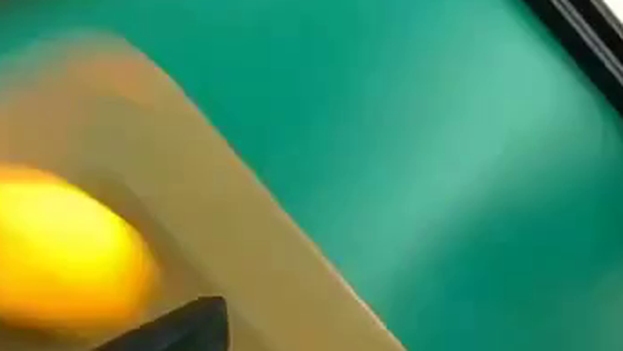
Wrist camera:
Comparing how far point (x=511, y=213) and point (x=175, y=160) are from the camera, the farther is point (x=511, y=213).
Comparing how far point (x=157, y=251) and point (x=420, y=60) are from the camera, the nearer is point (x=157, y=251).
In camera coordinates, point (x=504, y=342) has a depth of 30.4 cm.
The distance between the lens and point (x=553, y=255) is 35.0 cm.
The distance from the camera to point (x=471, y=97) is 38.4 cm.
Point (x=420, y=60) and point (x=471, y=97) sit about 4.2 cm from each other.
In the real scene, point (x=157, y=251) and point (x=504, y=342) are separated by 18.6 cm, point to point.
